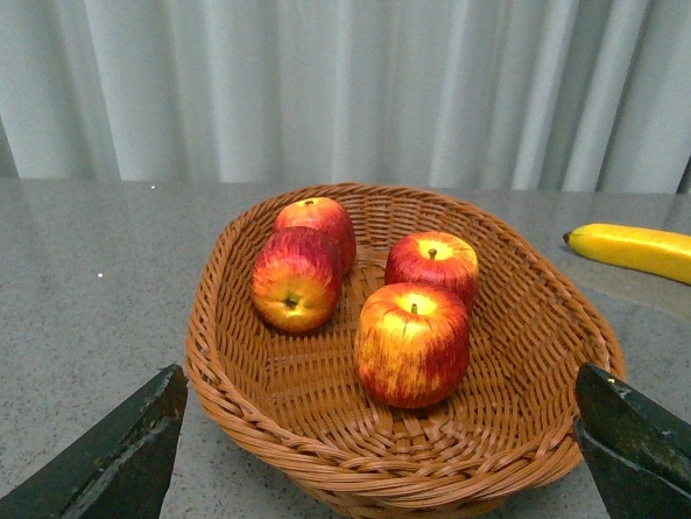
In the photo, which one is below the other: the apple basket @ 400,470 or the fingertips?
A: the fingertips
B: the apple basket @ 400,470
B
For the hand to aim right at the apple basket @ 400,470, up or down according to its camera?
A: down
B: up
A
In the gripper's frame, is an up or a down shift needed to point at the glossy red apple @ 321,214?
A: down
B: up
A
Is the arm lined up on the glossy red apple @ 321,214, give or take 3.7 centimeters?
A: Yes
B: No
B
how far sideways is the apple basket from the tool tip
right: 1.7 centimeters
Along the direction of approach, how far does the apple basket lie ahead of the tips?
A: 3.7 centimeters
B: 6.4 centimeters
A
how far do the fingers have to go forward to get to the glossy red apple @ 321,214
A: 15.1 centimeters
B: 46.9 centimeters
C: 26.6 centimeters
C
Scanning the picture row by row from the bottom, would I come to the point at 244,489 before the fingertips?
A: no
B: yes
B
